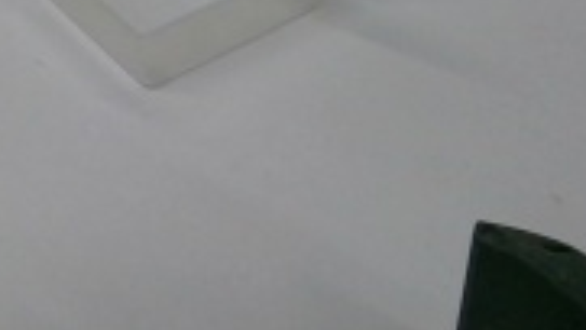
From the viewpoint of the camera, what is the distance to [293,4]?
229mm

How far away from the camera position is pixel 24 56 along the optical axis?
0.214 m

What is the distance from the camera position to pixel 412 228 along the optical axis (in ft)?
0.591

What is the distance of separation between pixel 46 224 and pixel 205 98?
0.061m

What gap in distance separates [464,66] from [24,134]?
0.427 feet

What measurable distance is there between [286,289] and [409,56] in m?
0.093

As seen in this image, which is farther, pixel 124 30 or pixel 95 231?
pixel 124 30

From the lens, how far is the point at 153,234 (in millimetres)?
171

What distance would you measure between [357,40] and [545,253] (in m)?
0.144

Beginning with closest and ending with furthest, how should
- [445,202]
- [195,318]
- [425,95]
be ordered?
[195,318] < [445,202] < [425,95]

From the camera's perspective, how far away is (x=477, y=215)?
18.4 cm

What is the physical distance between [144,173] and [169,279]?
0.115 feet

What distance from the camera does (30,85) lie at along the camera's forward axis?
0.206m

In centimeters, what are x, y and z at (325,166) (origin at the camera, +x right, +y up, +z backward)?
(0.8, -0.1, -19.2)

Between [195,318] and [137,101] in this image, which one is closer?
[195,318]

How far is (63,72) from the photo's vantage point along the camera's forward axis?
210mm

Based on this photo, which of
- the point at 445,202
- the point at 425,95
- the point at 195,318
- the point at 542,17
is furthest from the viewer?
the point at 542,17

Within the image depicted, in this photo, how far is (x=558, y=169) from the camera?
0.197 metres

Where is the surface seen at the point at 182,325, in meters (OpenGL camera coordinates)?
(-0.025, -0.036, -0.155)

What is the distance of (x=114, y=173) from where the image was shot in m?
0.184

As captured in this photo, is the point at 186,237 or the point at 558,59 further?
the point at 558,59

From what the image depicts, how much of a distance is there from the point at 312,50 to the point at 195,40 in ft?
0.122

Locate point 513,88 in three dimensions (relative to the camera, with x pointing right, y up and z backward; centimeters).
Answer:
(6.0, 2.1, -21.7)
